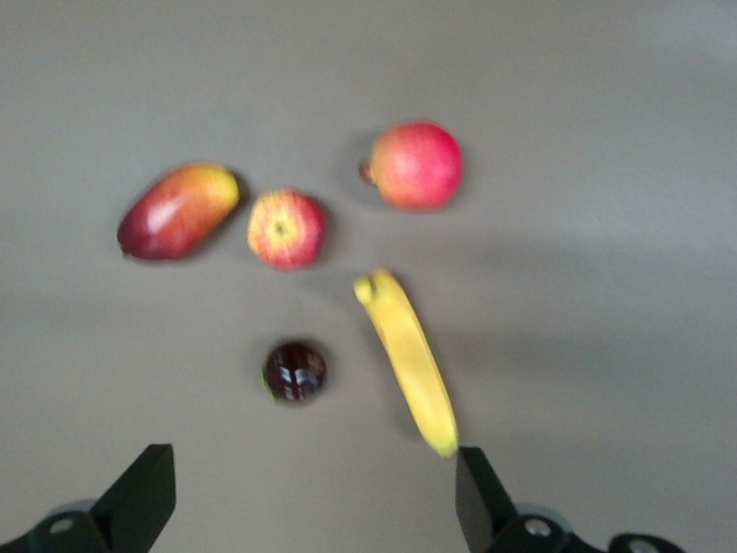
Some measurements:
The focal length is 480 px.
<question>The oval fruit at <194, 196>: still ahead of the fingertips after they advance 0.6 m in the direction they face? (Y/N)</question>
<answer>N</answer>
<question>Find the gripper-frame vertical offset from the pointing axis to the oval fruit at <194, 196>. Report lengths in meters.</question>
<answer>up by 0.122 m</answer>
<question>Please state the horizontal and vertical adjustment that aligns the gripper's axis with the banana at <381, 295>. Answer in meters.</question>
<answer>right by 0.040 m, then up by 0.038 m</answer>
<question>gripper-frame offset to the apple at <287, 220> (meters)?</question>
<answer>left by 0.038 m, then up by 0.100 m, then forward by 0.247 m</answer>
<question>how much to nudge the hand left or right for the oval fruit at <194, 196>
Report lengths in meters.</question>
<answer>left by 0.122 m</answer>
